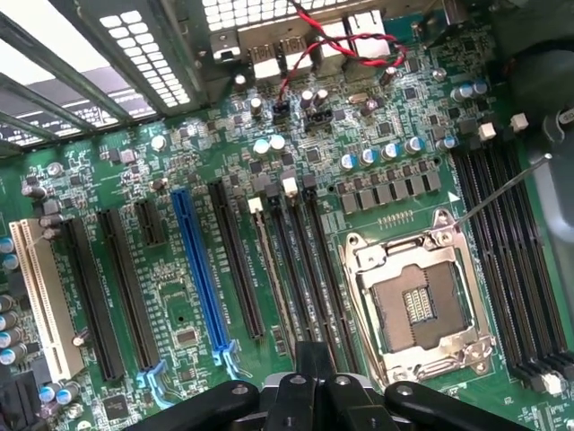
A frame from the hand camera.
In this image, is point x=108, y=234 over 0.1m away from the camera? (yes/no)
yes

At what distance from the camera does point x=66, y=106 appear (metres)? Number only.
0.200

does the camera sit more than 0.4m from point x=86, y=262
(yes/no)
no

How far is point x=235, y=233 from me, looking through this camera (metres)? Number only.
0.198

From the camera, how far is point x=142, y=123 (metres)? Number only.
0.201

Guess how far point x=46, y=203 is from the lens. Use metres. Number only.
0.194

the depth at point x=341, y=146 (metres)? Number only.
0.209

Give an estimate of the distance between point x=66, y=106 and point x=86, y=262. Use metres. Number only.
0.090

